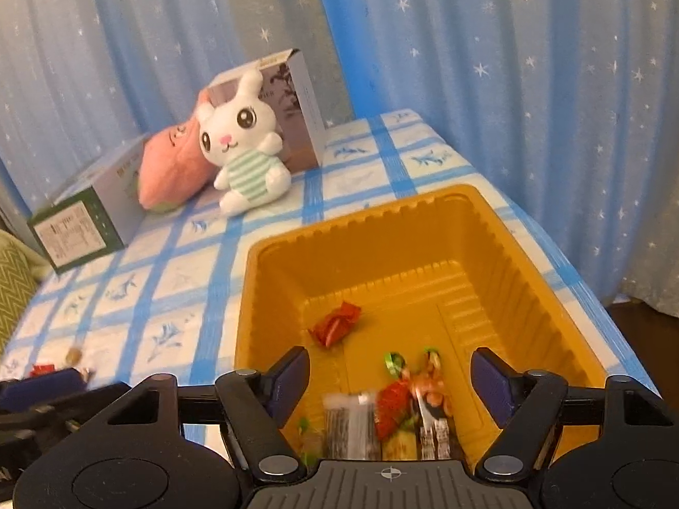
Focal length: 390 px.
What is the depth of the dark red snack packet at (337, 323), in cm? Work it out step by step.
Physical size ≈ 4.5 cm
Endpoints: (317, 340), (358, 307)
Size in the image = √((358 − 317)² + (340 − 307)²) = 53 px
Distance from the camera = focal length × physical size ÷ size in the image = 390 × 4.5 ÷ 53 = 33.1 cm
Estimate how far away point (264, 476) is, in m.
0.054
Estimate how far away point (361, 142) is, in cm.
64.1
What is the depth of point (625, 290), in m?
1.111
